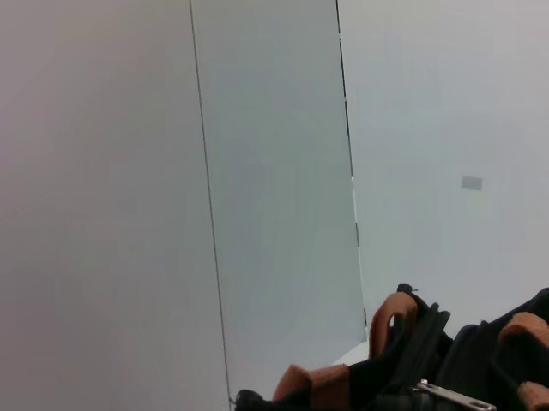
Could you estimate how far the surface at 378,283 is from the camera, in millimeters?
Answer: 931 millimeters
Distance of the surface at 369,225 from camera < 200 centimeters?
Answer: Yes
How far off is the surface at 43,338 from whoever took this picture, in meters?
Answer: 0.422 meters
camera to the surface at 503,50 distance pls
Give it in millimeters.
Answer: 801 millimeters
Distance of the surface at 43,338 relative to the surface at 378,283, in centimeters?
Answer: 63.3 centimeters
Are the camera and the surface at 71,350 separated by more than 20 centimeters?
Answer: Yes
